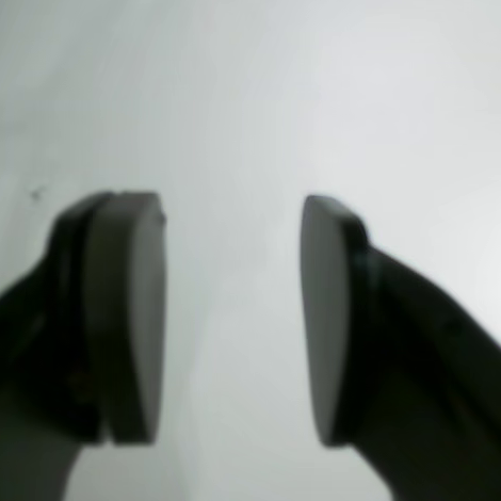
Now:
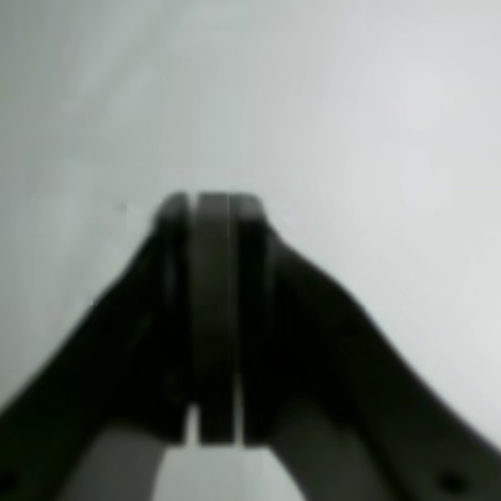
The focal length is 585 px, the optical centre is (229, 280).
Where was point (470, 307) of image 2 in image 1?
hidden
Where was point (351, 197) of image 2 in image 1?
[246, 165]
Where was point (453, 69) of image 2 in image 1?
[336, 39]
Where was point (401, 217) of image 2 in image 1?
[293, 181]
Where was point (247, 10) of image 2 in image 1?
out of view
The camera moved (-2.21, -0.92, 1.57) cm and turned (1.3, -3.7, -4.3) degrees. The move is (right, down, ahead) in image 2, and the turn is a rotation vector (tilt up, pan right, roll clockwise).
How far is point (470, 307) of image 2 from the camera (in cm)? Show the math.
Match in image 1: hidden, so can't triangulate
Depth by eye ≈ 23.0 cm
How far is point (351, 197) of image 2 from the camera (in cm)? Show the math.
Match in image 1: (246, 165)
Lens distortion: small
Corrected for the turn = (246, 165) rotated by (-1.3, 3.7, 4.3) degrees = (292, 181)
Shift in x = 292 - 351 = -59 px
Pixels from centre = 292 - 229 = 63 px
Depth = (focal length * move right - pixels from centre * move ahead) / shift = (585 * (-2.21) - 63 * 1.57) / (-59) = (-1292.85 - 98.91) / (-59) = -1391.76 / (-59) = 23.6 cm
